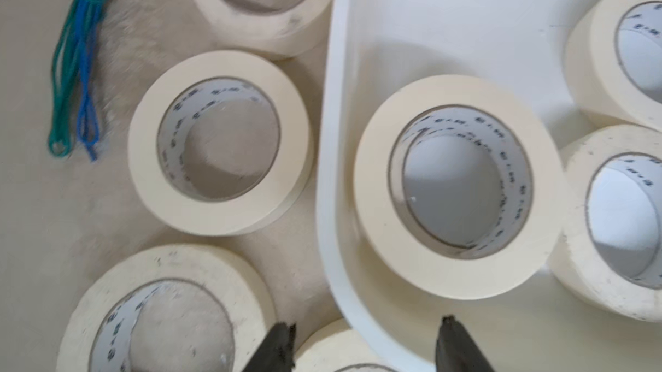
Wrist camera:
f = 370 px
Q1. Estimate the straight-line distance from the gripper tips to the storage box at (474, 1). Measure in centimetres. No need to be exact. Tell me briefly.
A1. Right now, the storage box at (474, 1) is 28 cm from the gripper tips.

